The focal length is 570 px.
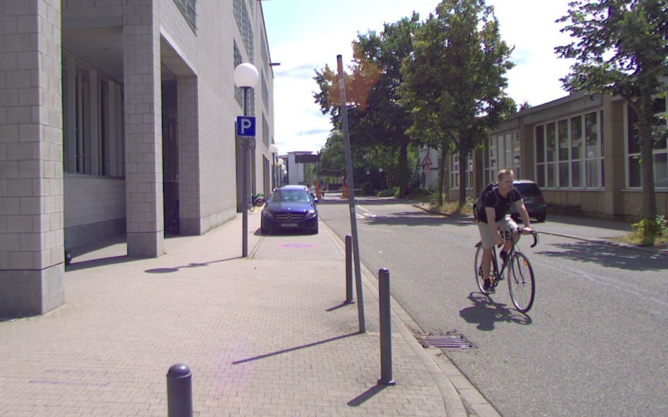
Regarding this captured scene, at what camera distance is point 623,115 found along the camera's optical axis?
2218cm

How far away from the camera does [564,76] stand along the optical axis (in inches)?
687

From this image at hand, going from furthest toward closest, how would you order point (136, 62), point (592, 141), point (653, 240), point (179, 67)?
point (592, 141) > point (179, 67) > point (653, 240) > point (136, 62)

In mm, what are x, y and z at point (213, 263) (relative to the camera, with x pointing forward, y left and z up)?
(10561, 2301, -1002)

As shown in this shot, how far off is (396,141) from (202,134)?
41236 millimetres

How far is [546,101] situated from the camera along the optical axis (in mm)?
27462

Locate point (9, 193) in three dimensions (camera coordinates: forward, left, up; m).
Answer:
(5.96, 3.67, 0.15)

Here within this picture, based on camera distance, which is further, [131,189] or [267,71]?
[267,71]

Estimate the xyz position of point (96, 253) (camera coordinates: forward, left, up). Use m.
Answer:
(11.73, 5.14, -0.97)

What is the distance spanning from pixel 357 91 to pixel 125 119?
47.6 m

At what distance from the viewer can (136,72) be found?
37.0 feet

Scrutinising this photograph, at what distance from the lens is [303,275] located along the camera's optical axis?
932 cm

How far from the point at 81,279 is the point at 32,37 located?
3.97 m

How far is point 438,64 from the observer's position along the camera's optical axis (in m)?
28.1

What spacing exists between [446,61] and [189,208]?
61.3 ft

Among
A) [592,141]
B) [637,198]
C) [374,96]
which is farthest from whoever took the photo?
[374,96]

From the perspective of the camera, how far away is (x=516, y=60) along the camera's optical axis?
91.3 feet

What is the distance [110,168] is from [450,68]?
17.2m

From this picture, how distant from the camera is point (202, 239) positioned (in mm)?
15437

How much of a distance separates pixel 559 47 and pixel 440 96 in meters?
16.0

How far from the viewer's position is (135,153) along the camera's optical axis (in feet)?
37.1

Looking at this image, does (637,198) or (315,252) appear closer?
(315,252)

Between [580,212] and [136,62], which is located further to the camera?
[580,212]
